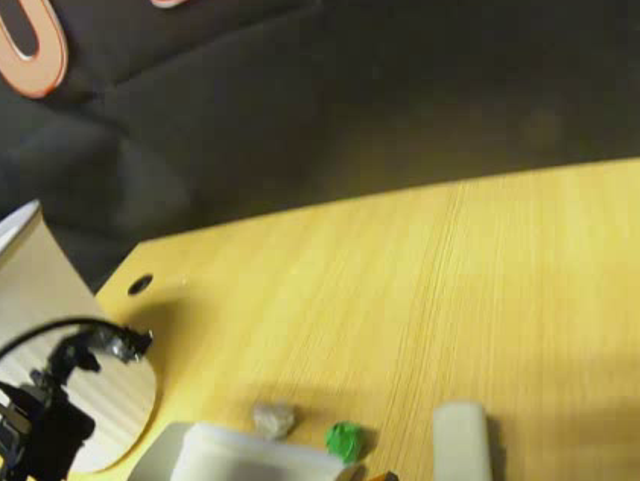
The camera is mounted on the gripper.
estimated 3D distance, the spot at pixel <551, 366> to the spot at pixel <184, 328> - 16.2 inches.
distance to the spot at pixel <104, 270> minus distance to the spot at pixel <184, 328> - 11.5 inches.
far object the spot at pixel <236, 358> vs the spot at pixel <551, 366> - The spot at pixel <236, 358>.
the spot at pixel <339, 180> depth estimate - 23.4 inches.
the spot at pixel <370, 78> z-depth - 19.1 inches.
depth reading for the spot at pixel <625, 34> - 14.4 inches.
